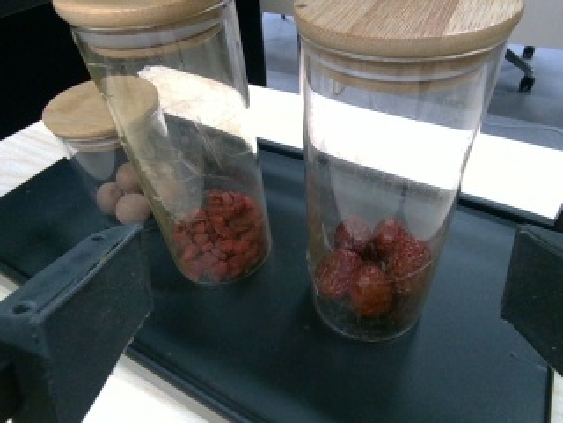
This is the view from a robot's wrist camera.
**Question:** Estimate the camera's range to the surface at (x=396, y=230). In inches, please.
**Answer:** 6 in

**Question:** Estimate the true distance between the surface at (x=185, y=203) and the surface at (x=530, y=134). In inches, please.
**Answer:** 66 in

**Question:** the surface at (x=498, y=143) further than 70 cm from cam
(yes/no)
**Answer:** No

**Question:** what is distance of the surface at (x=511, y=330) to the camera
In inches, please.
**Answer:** 8 in

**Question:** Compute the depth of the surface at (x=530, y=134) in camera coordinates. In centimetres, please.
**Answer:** 149 cm

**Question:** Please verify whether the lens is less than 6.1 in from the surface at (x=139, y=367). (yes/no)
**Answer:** No

